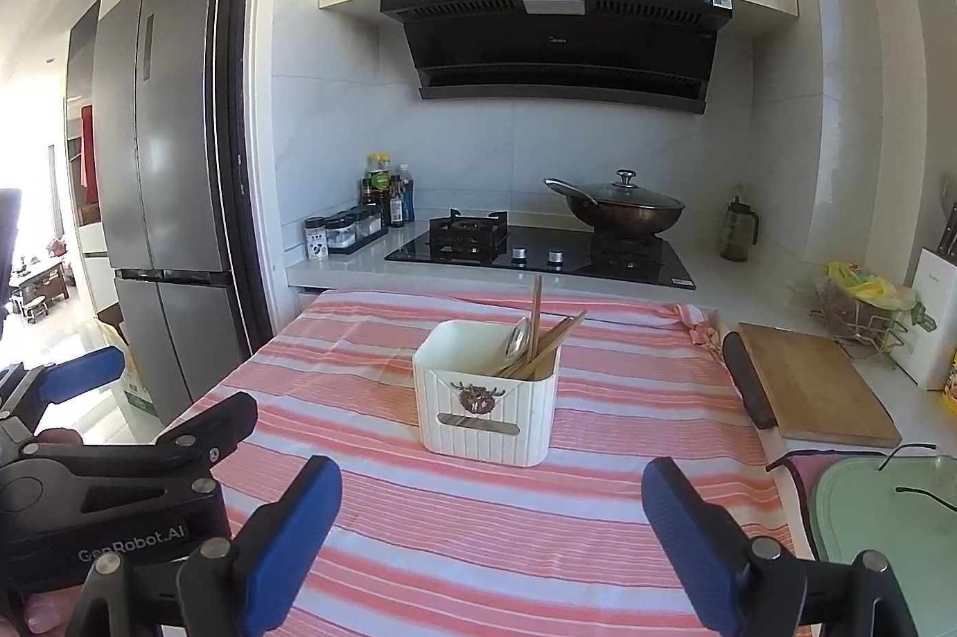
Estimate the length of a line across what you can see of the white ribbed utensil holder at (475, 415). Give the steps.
Physical span ≈ 15.7 cm
Edges: (415, 384), (555, 400)
Span in the image = √((555 - 415)² + (400 - 384)²) = 141 px
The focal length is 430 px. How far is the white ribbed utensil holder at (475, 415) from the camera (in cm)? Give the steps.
Depth = focal length × physical span / span in the image = 430 × 15.7 / 141 = 47.9 cm
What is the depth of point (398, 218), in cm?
136.0
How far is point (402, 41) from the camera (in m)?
1.188
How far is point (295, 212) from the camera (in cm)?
100.4
